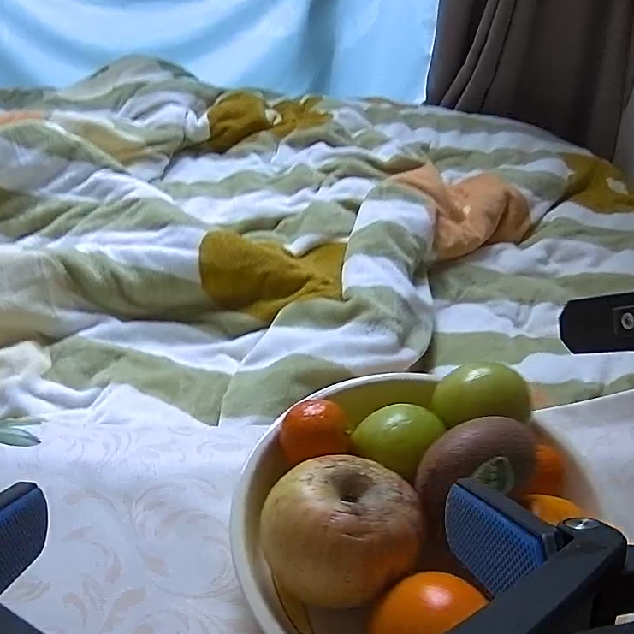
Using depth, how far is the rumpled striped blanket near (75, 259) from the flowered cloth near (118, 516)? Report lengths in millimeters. The distance separating the rumpled striped blanket and the flowered cloth is roughly 446 mm.
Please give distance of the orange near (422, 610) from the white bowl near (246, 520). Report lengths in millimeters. Going straight from the orange to the white bowl covers 93 mm.
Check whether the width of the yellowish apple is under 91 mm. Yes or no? yes
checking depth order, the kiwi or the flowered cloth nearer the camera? Between the kiwi and the flowered cloth, the one that comes first in depth is the kiwi.
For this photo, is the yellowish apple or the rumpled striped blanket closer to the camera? Checking the yellowish apple against the rumpled striped blanket, the one with less depth is the yellowish apple.
